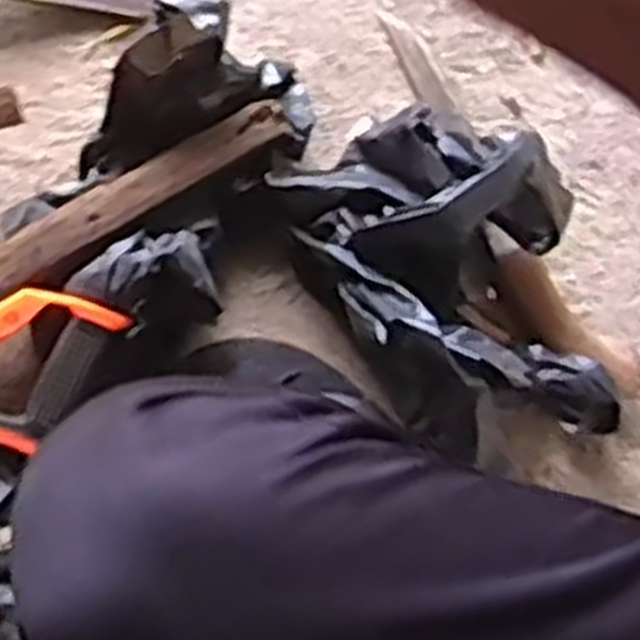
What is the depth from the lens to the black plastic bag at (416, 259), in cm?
82.3
